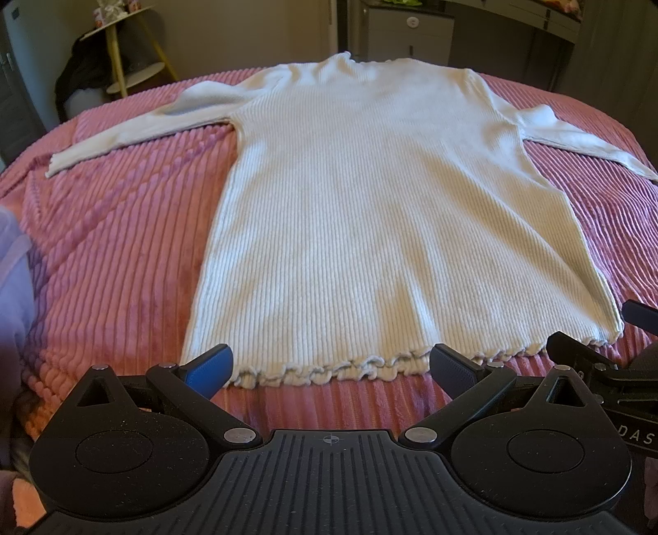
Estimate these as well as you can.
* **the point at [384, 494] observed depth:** 4.5 centimeters
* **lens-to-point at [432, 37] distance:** 103.3 centimeters
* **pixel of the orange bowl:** not in view
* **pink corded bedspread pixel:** [123, 247]
